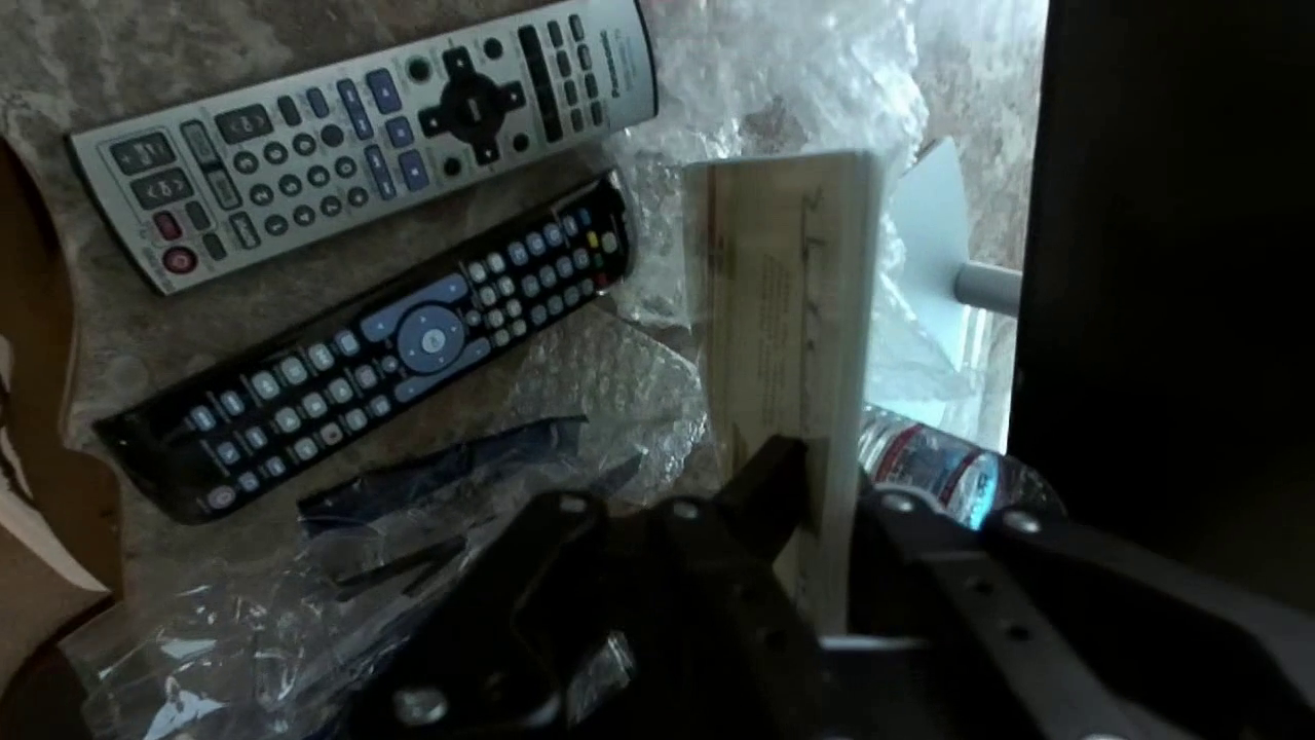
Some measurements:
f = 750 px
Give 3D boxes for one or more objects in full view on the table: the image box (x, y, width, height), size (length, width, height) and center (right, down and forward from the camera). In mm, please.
black remote control: [96, 173, 537, 350]; [191, 44, 27]; [-93, -15, 280] mm

